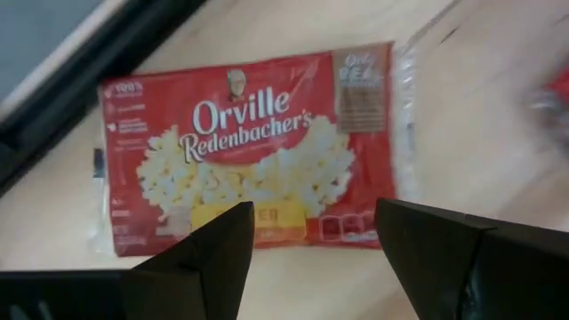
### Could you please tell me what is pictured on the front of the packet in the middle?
It shows a pile of pale yellow popcorn.

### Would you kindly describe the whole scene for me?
A red Orville Redenbacher's packet in clear wrapping lies on a light-coloured surface. Two dark gripper fingers reach in from the bottom edge. There is a dark bar at the upper left and a blurry red object at the right edge.

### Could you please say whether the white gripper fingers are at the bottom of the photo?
They are at the bottom, but they're black.

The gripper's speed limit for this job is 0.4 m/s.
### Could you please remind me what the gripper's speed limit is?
0.4 m/s.

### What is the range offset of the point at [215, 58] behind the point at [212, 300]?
about 13.9 cm

